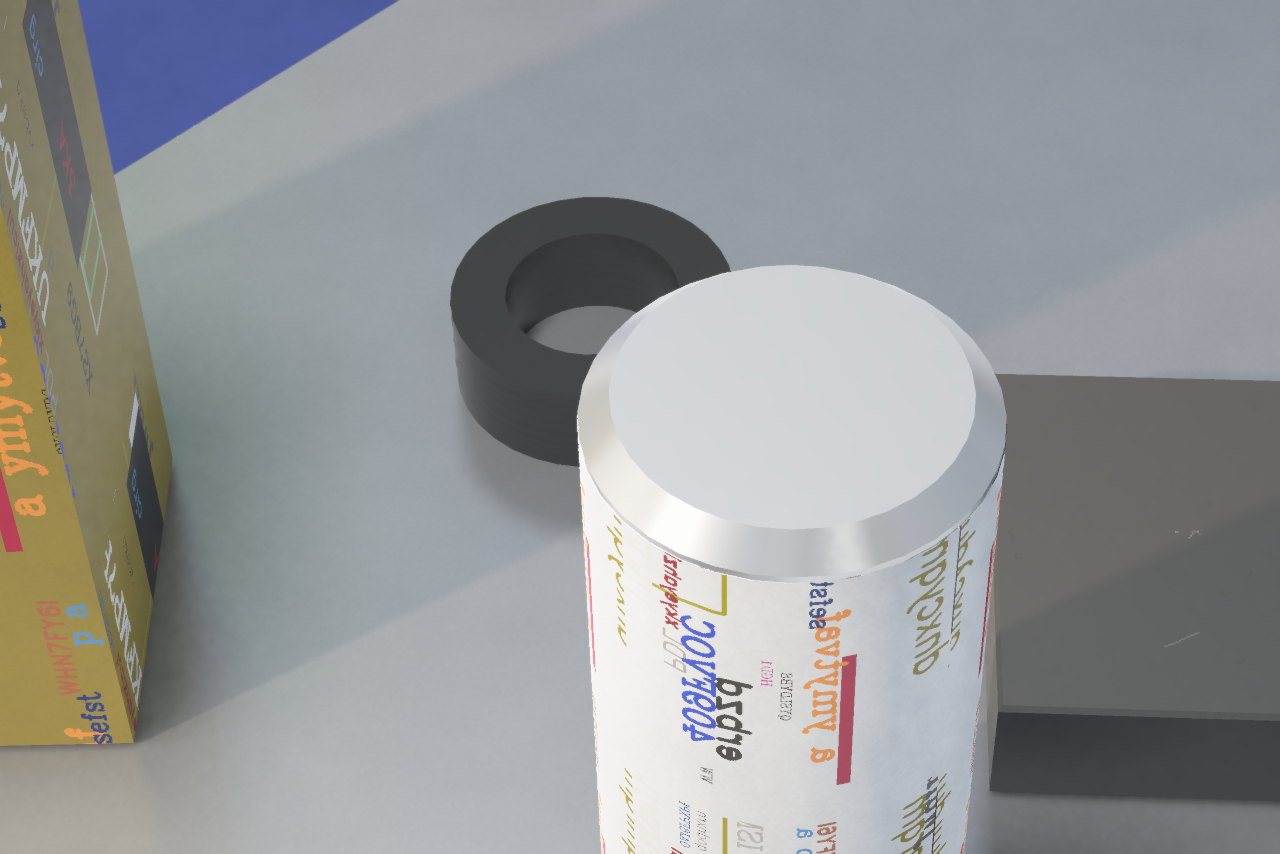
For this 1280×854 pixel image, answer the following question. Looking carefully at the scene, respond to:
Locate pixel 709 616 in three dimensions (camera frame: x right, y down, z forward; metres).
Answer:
(0.008, 0.023, 0.348)

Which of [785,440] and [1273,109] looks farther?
[1273,109]

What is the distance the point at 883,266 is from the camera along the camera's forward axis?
1.848ft

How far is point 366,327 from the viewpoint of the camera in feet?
1.821

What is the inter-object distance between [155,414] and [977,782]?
0.521ft

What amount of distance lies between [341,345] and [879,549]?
22.9 cm

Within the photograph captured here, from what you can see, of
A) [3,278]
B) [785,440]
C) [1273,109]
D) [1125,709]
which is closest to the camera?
[785,440]

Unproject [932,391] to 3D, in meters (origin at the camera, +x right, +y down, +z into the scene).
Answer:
(0.036, -0.004, 0.354)

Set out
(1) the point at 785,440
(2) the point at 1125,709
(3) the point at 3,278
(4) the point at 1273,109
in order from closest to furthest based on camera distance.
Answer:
(1) the point at 785,440 → (3) the point at 3,278 → (2) the point at 1125,709 → (4) the point at 1273,109

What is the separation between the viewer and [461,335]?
0.526m

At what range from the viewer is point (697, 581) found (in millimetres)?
345

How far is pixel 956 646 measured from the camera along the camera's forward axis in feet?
1.196

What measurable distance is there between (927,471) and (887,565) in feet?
0.042

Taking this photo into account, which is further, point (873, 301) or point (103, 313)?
point (103, 313)

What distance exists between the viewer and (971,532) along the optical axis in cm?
35.0

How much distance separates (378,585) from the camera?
0.510m

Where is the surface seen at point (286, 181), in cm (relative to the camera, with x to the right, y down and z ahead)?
(-7.1, -5.0, 58.4)

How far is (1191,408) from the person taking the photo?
504 mm

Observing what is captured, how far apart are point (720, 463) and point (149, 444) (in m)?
0.188

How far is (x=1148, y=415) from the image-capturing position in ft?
1.651

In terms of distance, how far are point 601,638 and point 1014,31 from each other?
10.86 inches

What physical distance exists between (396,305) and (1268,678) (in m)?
0.187

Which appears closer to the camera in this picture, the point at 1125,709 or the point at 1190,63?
the point at 1125,709
